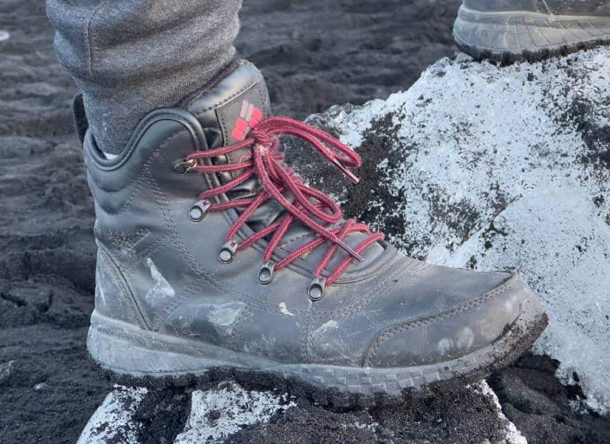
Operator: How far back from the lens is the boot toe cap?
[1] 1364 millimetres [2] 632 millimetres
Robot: [2] 632 millimetres
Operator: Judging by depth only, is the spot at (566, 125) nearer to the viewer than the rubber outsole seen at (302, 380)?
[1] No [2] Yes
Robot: [1] No
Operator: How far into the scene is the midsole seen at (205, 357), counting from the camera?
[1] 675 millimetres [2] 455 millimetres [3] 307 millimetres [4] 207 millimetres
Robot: [1] 675 millimetres
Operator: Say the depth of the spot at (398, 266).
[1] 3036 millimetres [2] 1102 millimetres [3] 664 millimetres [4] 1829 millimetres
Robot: [3] 664 millimetres
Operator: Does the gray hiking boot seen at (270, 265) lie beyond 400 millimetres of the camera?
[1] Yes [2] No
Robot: [1] Yes
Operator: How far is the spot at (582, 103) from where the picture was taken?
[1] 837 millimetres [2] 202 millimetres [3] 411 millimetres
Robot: [1] 837 millimetres
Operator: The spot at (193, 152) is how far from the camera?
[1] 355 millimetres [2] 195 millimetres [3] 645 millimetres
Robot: [3] 645 millimetres
